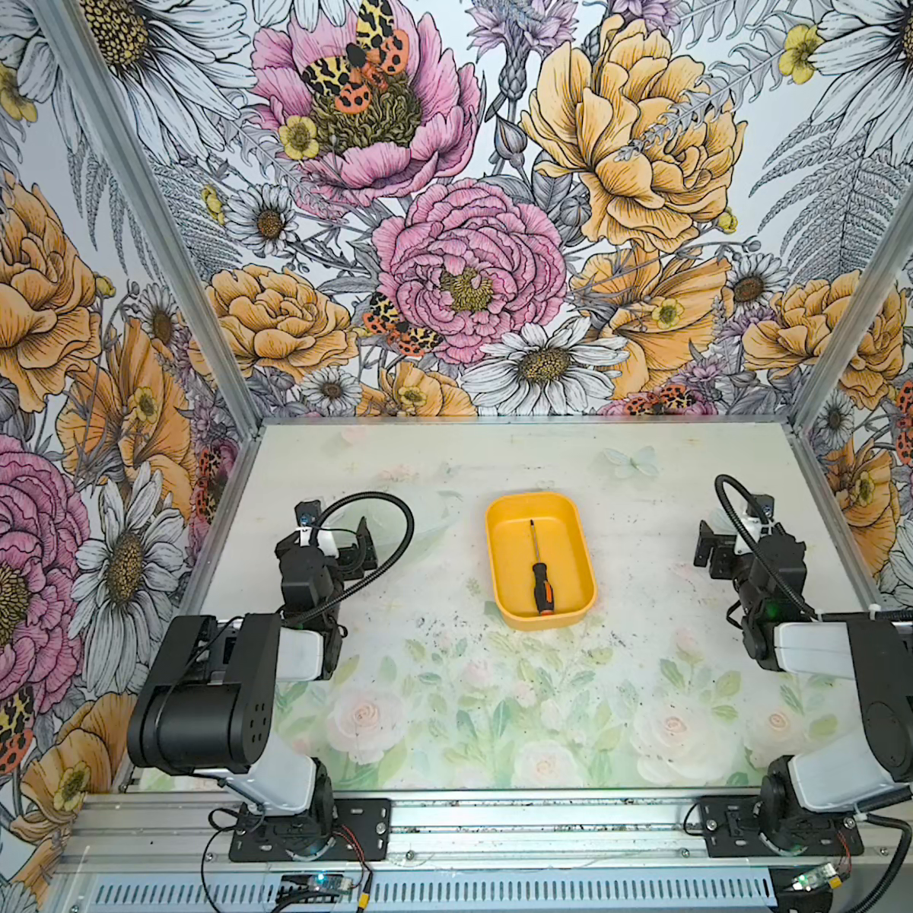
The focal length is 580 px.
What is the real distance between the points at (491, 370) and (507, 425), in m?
0.143
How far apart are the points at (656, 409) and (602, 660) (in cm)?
59.8
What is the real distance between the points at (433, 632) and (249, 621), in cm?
44.8
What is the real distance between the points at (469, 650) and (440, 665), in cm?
5.0
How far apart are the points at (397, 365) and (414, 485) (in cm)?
25.0
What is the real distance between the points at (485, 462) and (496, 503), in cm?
16.3
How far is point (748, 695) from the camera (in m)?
0.872
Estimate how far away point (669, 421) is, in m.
1.293
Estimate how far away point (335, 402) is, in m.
1.252
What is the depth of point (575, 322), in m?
1.098
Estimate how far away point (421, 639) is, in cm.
92.8
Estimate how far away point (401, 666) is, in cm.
89.9
